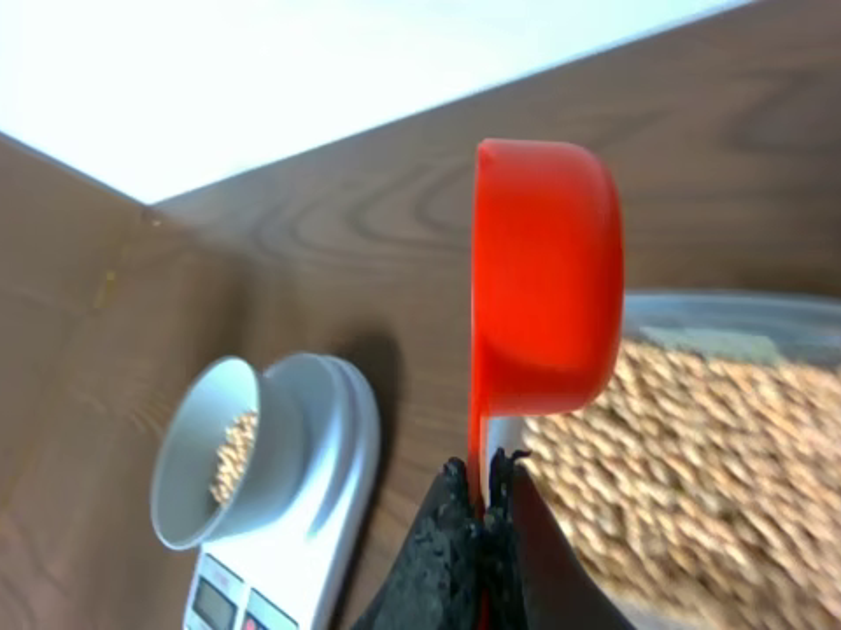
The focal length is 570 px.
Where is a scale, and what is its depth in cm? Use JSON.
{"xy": [270, 567], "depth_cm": 37.0}
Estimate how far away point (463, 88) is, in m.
0.47
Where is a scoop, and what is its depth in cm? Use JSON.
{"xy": [547, 238], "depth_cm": 9.7}
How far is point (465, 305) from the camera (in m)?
0.38
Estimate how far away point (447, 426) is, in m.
0.35
